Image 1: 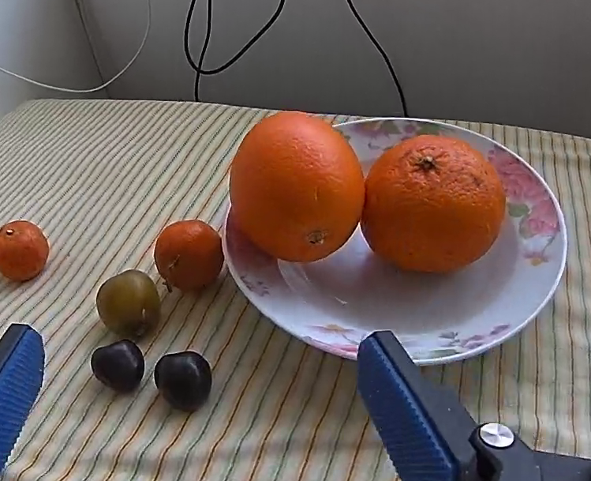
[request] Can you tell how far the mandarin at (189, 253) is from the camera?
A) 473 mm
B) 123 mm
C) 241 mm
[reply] C
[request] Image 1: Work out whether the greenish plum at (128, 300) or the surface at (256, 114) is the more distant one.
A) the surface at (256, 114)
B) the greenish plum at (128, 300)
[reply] A
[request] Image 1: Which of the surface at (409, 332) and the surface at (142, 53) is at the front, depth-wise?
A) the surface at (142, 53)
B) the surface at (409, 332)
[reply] B
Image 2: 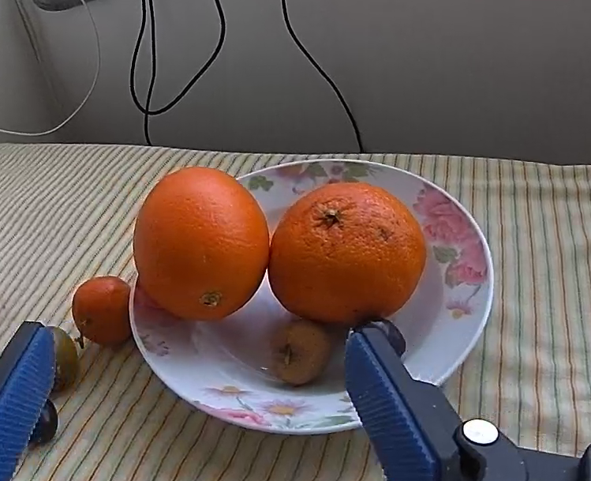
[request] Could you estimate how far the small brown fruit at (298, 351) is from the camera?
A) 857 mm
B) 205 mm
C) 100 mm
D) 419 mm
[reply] B
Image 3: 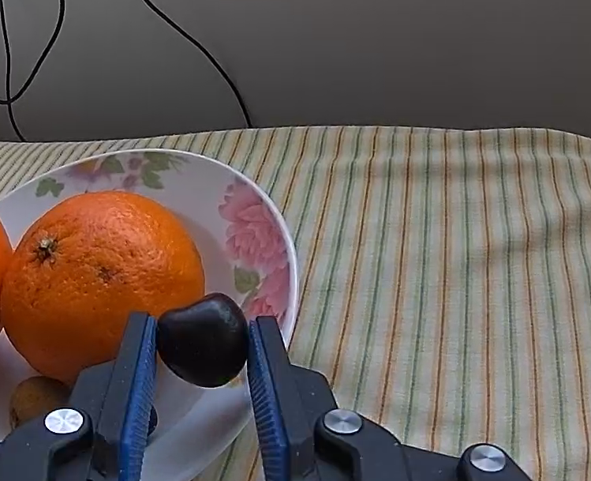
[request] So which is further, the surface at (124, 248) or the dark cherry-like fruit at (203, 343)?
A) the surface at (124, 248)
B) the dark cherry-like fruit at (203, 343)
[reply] A
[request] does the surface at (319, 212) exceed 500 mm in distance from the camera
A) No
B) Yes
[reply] A
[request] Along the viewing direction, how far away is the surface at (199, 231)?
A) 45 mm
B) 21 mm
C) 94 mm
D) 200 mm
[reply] D
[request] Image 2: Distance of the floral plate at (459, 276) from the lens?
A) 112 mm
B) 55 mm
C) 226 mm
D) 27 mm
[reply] C
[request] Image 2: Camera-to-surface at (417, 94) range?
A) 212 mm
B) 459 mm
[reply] B
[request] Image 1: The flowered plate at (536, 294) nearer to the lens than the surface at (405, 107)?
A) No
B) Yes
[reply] B
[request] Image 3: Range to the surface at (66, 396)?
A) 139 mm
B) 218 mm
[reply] A
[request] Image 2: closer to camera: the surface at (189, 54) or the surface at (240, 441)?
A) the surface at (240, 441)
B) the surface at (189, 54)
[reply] A
